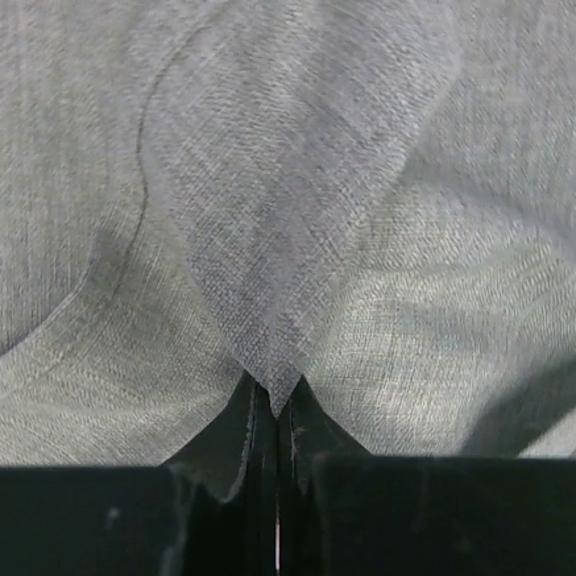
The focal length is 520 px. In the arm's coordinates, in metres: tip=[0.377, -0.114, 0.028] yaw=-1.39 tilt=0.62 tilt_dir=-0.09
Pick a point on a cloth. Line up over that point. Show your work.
Cloth: at (431, 207)
Spot straight below the gripper: (269, 369)
Error right in the image ≈ 0.046 m
Error up in the image ≈ 0.048 m
Image right, in the arm's axes = (cos(yaw), sin(yaw)) = (cos(-1.39), sin(-1.39)) = (0.180, -0.984)
Image up, in the arm's axes = (-sin(yaw), cos(yaw)) = (0.984, 0.180)
Move = error right × image right + error up × image up = 0.046 × (0.180, -0.984) + 0.048 × (0.984, 0.180) = (0.056, -0.037) m
New position = tip + move = (0.377, -0.114) + (0.056, -0.037) = (0.433, -0.151) m
Length of the move = √(0.056² + (-0.037)²) = 0.067 m
Already lined up (within 0.02 m)? 0.067 ≥ 0.02, so no
